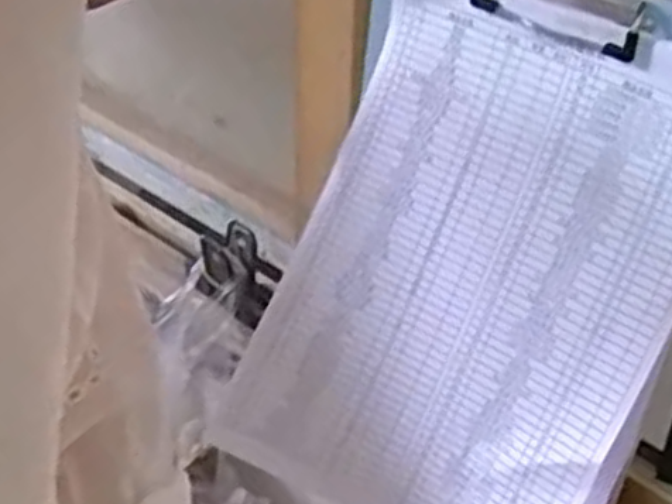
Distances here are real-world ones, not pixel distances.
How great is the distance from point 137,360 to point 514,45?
257 millimetres

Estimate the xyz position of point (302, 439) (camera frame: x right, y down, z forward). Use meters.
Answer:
(-0.019, 0.108, 0.547)

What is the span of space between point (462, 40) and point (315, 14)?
0.361 ft

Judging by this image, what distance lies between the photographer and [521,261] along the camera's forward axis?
19.99 inches

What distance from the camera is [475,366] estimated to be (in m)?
0.519

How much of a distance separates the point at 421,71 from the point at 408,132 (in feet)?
0.109

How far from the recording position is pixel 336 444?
1.786ft

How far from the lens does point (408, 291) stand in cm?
53.8

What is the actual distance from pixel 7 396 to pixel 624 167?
0.323m

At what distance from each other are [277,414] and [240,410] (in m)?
0.021

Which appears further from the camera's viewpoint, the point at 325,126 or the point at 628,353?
the point at 325,126

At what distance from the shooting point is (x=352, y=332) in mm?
546

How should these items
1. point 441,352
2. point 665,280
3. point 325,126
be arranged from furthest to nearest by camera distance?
point 325,126
point 441,352
point 665,280

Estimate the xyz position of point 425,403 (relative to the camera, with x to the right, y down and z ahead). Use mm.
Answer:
(50, 85, 531)

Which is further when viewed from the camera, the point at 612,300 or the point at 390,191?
the point at 390,191

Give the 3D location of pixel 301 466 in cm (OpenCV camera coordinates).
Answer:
(-2.0, 12.4, 54.8)

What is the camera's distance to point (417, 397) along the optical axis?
1.750ft

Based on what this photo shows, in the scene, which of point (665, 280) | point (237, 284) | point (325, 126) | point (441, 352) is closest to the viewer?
point (665, 280)

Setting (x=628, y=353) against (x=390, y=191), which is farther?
(x=390, y=191)

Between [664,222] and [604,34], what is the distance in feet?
0.314

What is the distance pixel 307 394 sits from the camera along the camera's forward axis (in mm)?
550

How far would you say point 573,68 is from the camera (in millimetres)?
483

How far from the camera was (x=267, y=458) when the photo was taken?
0.554 metres
